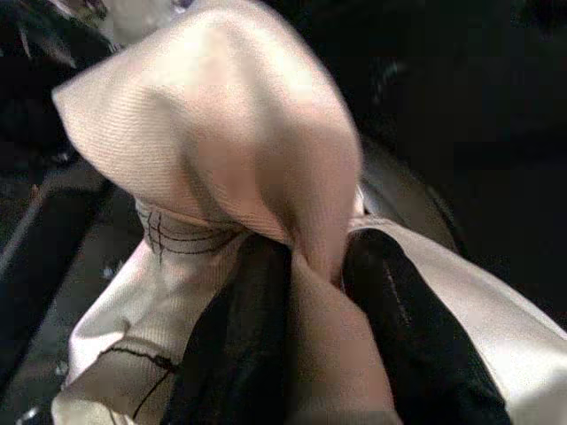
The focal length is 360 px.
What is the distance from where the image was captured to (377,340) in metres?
0.063

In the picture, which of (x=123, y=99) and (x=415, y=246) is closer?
(x=123, y=99)

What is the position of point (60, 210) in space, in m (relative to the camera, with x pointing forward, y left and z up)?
(0.275, 0.175, 0.003)

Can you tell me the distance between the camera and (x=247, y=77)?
0.072 metres

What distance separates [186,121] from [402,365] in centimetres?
5.9

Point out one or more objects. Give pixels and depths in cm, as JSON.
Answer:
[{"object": "cream-coloured cloth", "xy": [231, 133], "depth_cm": 7.2}]

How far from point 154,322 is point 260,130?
0.054 m

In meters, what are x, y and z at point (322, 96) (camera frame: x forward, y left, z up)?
(0.071, -0.007, 0.023)

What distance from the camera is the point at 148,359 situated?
79 mm

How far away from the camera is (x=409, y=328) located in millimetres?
59

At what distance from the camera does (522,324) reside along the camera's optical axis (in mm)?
85

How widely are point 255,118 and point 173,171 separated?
0.84 inches

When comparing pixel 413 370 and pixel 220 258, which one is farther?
pixel 220 258

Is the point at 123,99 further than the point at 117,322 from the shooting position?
No

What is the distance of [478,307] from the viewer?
88 mm

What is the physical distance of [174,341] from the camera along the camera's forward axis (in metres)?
0.082

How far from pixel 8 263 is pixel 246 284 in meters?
0.270

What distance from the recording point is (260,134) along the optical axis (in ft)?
0.238
